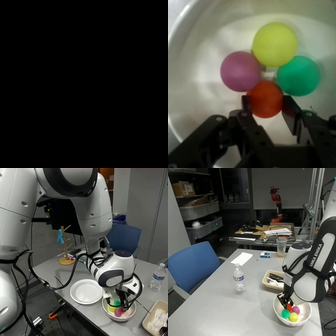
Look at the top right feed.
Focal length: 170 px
What's the yellow ball at 275,44's width, in centimetres?
4 cm

Tell me the distance between the green ball at 299,75 and the yellow ball at 275,44. Measure in centimetres.
4 cm

